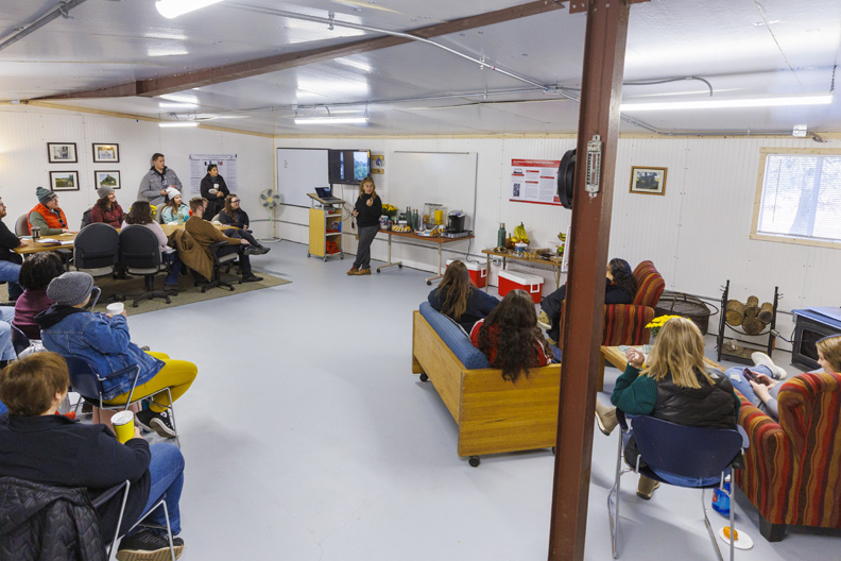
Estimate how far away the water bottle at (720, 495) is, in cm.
294.3
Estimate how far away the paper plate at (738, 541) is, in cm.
273.2
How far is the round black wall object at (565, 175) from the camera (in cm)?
240.4
